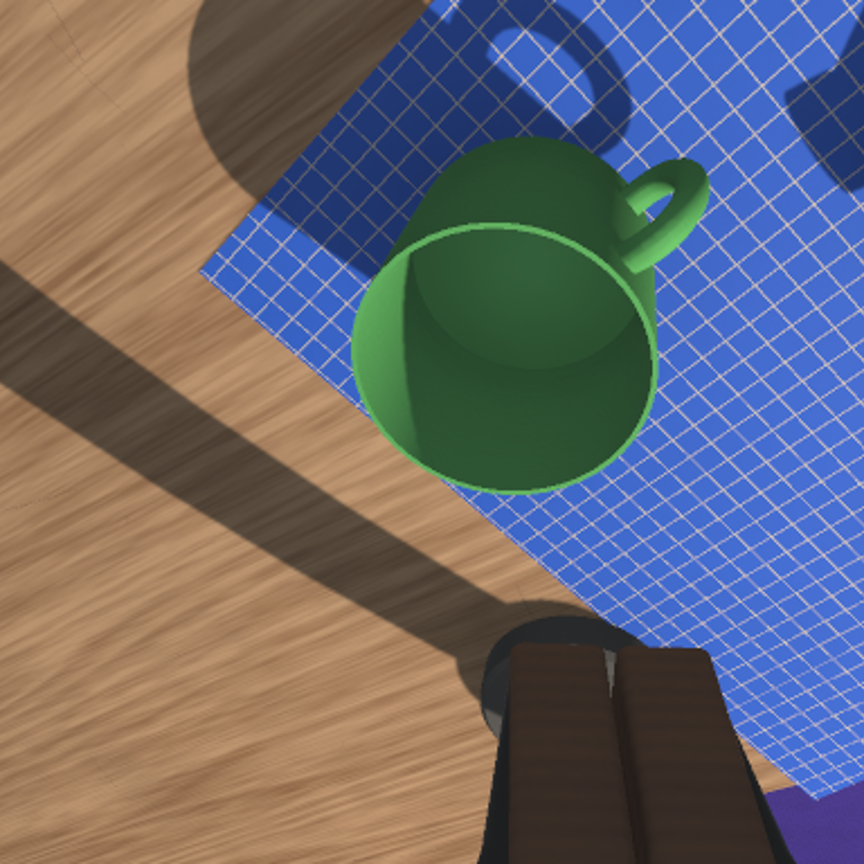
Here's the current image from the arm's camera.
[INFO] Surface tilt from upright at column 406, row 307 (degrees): 0
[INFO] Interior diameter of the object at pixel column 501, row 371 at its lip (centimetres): 8.6
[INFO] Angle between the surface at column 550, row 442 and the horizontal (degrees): 90
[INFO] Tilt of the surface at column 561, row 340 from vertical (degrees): 90
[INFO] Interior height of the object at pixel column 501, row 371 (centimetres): 7.9
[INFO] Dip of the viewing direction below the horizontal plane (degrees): 55
